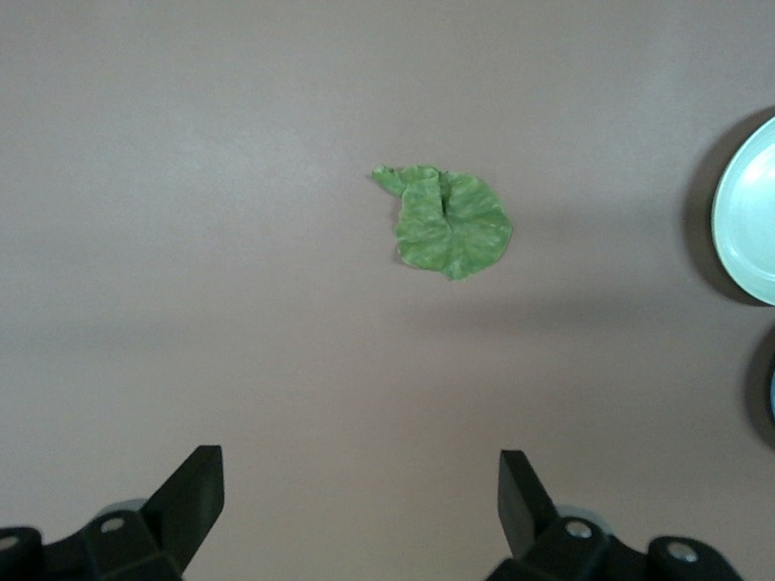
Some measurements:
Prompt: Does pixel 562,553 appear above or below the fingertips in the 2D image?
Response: Pixel 562,553 appears below the fingertips in the 2D image.

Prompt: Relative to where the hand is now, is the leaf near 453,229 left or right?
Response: Right, no doubt.

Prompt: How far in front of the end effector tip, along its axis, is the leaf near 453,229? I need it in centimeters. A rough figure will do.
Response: The leaf near 453,229: 31 centimeters.

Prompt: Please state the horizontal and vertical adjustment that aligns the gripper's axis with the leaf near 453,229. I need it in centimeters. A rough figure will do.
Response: Move the gripper 7 centimeters right and 10 centimeters up.

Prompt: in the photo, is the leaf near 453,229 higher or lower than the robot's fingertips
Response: In the photo, the leaf near 453,229 appears higher than the robot's fingertips.

